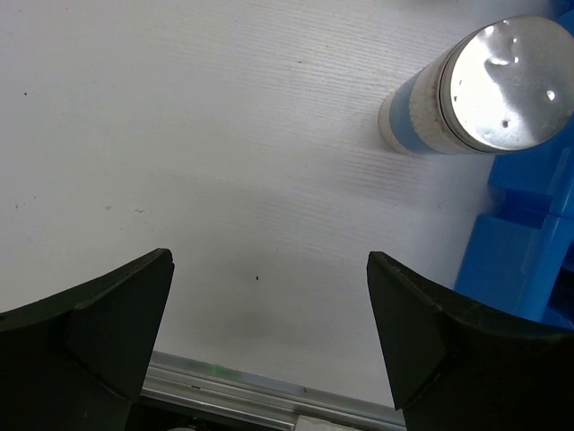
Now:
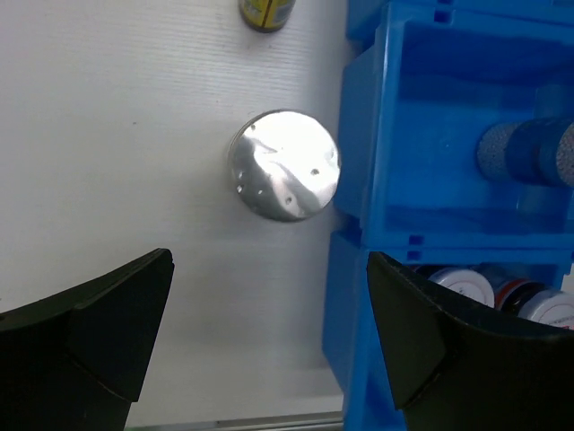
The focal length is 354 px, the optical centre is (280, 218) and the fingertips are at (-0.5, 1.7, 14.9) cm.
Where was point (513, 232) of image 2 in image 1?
out of view
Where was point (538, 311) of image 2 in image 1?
out of view
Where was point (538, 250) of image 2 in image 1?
out of view
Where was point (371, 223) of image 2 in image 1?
[571, 186]
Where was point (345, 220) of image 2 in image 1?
[499, 202]
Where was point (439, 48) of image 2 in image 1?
out of view
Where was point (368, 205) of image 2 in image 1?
[568, 166]
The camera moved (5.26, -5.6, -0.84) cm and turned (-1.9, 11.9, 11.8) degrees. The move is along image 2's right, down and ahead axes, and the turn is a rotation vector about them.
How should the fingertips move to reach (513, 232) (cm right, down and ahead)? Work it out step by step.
Same point in image 1: out of view, so can't triangulate
Depth by eye ≈ 25.9 cm
Right of the camera ≈ 17.3 cm
Down from the camera ≈ 1.0 cm
Offset = (right, down, depth) - fingertips = (17.3, 1.0, 25.9) - (-0.5, 1.7, 14.9) = (17.8, -0.7, 11.0) cm
Between the fingers? no
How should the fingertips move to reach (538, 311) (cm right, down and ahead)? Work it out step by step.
Same point in image 1: out of view, so can't triangulate
Depth by eye ≈ 28.3 cm
Right of the camera ≈ 21.0 cm
Down from the camera ≈ 7.5 cm
Offset = (right, down, depth) - fingertips = (21.0, 7.5, 28.3) - (-0.5, 1.7, 14.9) = (21.5, 5.8, 13.4) cm
Between the fingers? no
